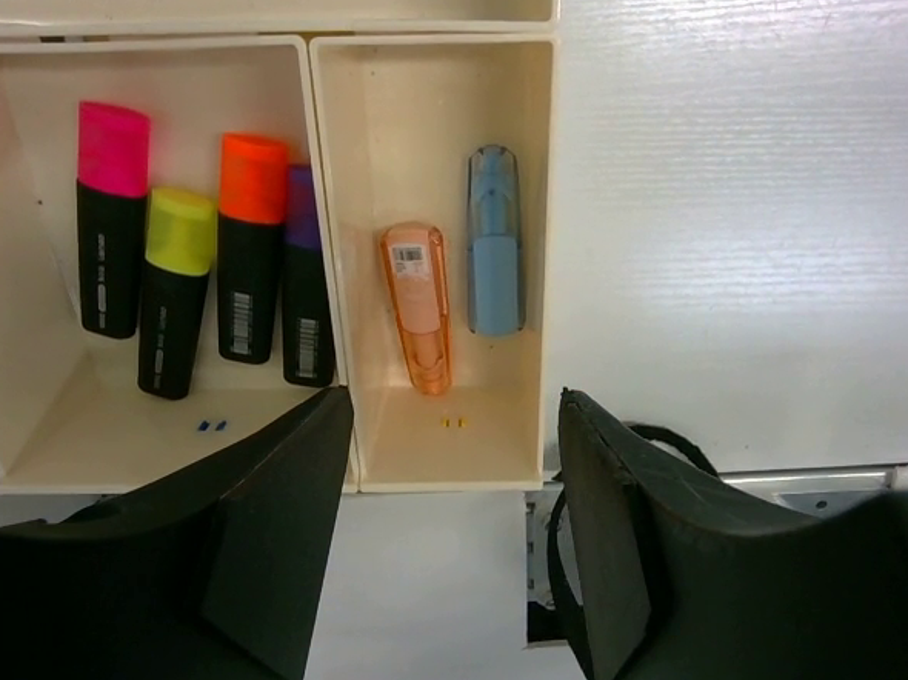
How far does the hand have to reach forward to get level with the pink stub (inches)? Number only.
5.1
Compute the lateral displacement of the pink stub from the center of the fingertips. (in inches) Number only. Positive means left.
+5.4
